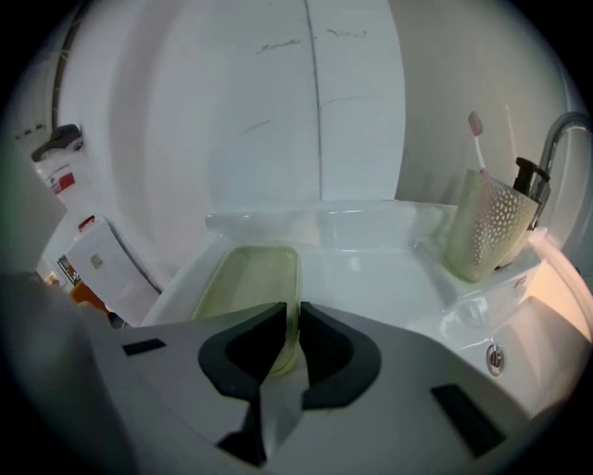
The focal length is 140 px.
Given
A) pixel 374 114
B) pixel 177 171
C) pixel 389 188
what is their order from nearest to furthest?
pixel 374 114
pixel 389 188
pixel 177 171

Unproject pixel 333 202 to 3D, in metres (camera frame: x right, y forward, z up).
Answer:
(0.046, 0.176, 0.042)

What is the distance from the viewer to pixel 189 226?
0.848ft

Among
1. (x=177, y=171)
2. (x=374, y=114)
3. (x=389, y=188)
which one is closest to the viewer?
(x=374, y=114)

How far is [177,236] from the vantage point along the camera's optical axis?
0.284m

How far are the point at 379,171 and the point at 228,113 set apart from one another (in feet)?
0.672

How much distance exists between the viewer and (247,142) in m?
0.155

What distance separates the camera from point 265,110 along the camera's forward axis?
131mm

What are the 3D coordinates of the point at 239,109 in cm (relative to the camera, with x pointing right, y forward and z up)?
(-7.2, 13.1, 15.6)

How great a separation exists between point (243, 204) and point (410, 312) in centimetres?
24.8

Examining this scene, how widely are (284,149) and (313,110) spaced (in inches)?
2.22

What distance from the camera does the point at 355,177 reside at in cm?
16.0

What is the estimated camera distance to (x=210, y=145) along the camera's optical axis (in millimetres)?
161

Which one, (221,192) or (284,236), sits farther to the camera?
(221,192)

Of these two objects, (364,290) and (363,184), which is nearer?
(364,290)

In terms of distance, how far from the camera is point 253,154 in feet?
0.537

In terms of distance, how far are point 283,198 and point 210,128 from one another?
14.6 centimetres

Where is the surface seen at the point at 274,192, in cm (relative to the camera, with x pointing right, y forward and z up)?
(-3.2, 18.9, 5.9)

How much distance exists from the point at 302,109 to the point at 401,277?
211 mm

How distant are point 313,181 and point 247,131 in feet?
0.349

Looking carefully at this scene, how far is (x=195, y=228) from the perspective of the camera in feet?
0.844

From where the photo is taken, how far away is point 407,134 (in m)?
0.134

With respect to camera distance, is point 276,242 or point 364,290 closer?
point 364,290
